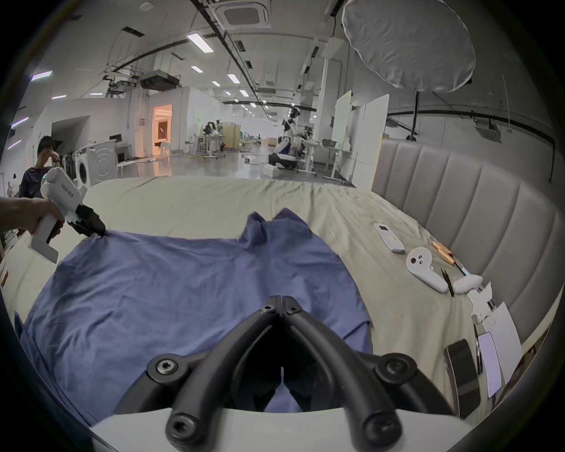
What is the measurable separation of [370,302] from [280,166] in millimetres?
3897

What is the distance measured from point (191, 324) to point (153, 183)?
2.665ft

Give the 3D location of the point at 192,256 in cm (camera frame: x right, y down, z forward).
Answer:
(-17.4, 5.7, 28.8)

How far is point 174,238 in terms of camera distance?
0.32 meters

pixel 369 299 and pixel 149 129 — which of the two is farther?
pixel 149 129

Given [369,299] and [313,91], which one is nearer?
[369,299]

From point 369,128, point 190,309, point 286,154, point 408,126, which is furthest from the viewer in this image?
point 408,126

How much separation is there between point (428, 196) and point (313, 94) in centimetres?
717.5

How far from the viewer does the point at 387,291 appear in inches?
10.27

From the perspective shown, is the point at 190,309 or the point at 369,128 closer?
the point at 190,309

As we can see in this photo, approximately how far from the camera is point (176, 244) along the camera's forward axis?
0.31 metres

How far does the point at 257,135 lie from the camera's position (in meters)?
5.98

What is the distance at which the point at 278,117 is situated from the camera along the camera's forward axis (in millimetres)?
5727

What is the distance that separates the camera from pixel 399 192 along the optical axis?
675mm

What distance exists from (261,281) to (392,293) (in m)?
0.25

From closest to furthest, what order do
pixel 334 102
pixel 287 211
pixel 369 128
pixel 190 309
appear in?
1. pixel 190 309
2. pixel 287 211
3. pixel 369 128
4. pixel 334 102

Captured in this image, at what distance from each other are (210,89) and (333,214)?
8.17 metres

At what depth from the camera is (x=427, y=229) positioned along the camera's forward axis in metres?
0.50

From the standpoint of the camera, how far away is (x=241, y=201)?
1.798ft

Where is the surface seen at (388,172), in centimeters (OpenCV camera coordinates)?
(56.3, -28.8, 75.1)

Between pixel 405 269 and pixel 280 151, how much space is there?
13.032 ft

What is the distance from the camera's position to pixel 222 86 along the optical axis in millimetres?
5137

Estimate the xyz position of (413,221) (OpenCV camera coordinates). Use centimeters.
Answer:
(53.5, -2.1, 55.1)
